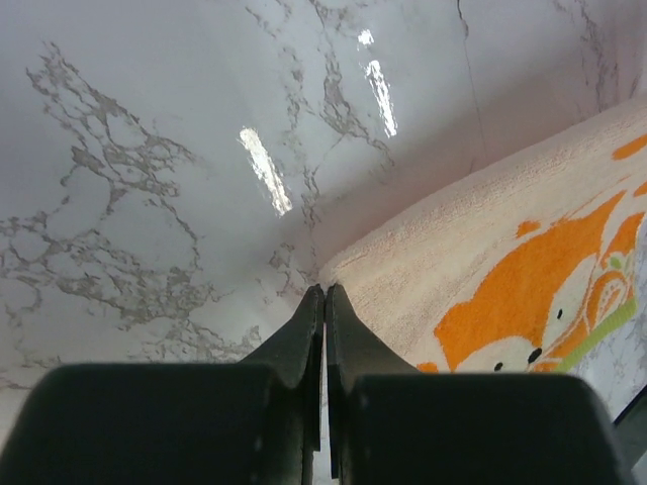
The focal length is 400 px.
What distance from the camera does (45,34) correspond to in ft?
0.353

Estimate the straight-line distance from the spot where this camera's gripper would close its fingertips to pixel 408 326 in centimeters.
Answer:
6.0

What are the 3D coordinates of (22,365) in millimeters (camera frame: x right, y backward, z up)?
(-100, -128, -40)

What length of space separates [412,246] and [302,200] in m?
0.049

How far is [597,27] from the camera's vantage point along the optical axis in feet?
0.718

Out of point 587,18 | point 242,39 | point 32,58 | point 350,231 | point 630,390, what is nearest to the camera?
point 32,58

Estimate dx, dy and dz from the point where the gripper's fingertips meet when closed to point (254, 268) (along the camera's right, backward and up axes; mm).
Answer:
(-28, -9, 9)

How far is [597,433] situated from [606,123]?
21.8cm

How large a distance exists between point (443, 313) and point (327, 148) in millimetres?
105

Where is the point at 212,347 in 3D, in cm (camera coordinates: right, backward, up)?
(-4.7, -16.0, -4.2)

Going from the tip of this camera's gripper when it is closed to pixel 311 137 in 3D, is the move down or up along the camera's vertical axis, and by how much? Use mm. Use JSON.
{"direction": "up", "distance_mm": 60}

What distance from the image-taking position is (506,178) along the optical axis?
173mm

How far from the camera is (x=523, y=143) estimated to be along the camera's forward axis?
8.53 inches

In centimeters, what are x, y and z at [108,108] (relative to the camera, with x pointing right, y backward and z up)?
(-6.7, -11.9, 4.1)

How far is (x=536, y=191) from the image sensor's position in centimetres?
19.3

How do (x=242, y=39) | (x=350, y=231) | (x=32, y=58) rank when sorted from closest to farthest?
(x=32, y=58) → (x=242, y=39) → (x=350, y=231)

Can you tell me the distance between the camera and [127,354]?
5.66 inches

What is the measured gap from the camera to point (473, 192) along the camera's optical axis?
0.546 ft

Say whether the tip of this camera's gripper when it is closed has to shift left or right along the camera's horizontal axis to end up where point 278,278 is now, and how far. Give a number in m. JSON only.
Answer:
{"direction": "left", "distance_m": 0.019}

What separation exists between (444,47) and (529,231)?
105 millimetres

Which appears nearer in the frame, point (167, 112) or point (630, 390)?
point (167, 112)

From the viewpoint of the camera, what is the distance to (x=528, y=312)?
0.818ft

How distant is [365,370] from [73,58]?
0.383ft

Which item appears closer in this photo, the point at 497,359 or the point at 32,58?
the point at 32,58

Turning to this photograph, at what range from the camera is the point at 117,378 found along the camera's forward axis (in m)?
0.034

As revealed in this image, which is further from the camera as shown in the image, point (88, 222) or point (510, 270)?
point (510, 270)

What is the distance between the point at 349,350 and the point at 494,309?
6.68 inches
